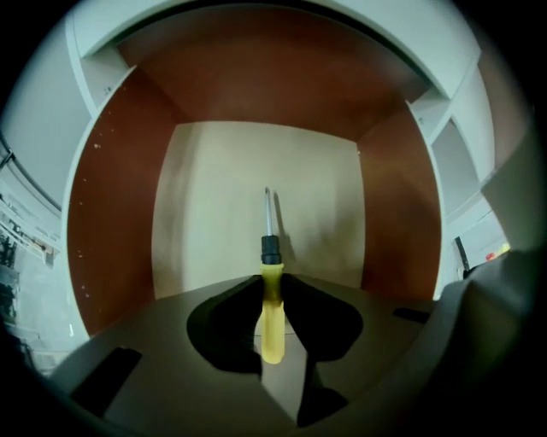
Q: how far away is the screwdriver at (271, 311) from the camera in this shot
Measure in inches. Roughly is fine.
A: 4 in.
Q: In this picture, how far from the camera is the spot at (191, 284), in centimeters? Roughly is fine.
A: 12 cm.
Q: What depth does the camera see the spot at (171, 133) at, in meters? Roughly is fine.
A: 0.13 m.
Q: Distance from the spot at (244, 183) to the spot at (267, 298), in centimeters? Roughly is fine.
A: 12 cm.
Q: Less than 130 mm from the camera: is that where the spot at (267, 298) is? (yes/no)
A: Yes.
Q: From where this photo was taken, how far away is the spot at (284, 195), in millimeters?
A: 141 mm.
